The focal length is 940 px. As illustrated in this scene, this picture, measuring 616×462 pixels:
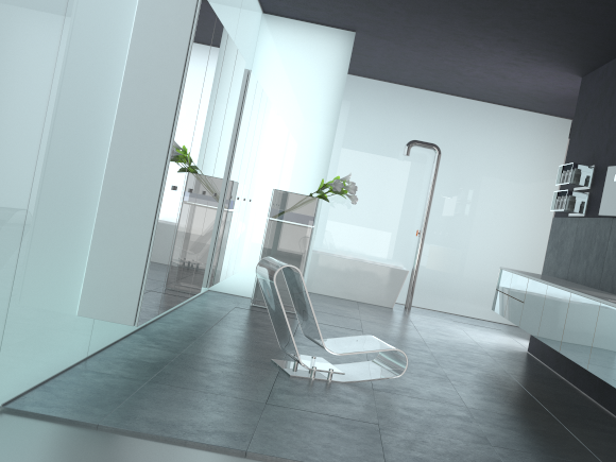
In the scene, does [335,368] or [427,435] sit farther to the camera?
[335,368]

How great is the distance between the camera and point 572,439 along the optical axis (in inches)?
276

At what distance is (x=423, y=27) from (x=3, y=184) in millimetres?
7859

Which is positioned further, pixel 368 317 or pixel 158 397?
pixel 368 317

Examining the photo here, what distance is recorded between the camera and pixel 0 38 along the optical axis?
162 inches

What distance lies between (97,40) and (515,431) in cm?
402

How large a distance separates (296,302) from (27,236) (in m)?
3.27

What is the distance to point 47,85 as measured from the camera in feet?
15.8

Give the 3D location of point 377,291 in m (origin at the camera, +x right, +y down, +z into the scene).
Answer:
(1.14, 0.99, 15.29)

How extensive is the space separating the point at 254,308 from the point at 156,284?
5.09m

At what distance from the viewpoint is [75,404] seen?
17.7 ft

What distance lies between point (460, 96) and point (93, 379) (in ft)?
37.7

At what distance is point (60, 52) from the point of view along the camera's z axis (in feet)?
16.1

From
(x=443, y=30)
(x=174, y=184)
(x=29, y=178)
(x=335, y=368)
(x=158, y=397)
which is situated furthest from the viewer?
(x=443, y=30)

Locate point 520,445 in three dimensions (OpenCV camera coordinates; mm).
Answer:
(1479, 1492, 6447)

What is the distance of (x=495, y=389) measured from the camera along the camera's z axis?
8.77 m

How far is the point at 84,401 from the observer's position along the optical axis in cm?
549

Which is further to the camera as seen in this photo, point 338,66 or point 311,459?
point 338,66

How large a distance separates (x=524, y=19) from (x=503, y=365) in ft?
12.7

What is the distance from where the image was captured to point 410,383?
819 centimetres

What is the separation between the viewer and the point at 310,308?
7483 mm

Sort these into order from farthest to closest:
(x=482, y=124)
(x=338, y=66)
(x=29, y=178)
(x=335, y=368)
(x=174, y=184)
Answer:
1. (x=482, y=124)
2. (x=338, y=66)
3. (x=335, y=368)
4. (x=174, y=184)
5. (x=29, y=178)

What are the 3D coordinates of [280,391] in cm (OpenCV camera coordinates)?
(-19, 115, 681)
